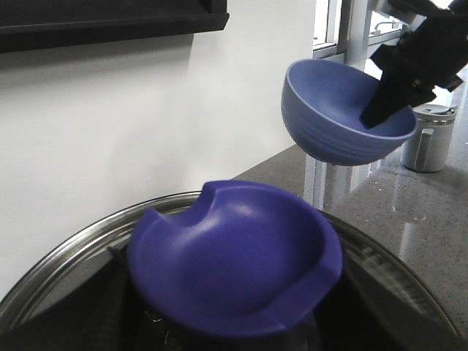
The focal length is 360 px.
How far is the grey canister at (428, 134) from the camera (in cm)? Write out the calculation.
Real size ~ 14.1 cm
Edges: (421, 171), (434, 104)
Size in the image = sqrt((434 - 421)**2 + (171 - 104)**2) = 68 px
Depth = focal length * real size / size in the image = 360 * 14.1 / 68 = 74.6 cm
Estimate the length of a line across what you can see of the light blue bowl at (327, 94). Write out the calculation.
Real size ~ 13.4 cm
Edges: (282, 100), (413, 133)
Size in the image = sqrt((413 - 282)**2 + (133 - 100)**2) = 135 px
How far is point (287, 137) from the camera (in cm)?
85.2
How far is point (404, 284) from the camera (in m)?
0.194
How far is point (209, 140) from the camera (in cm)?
65.0
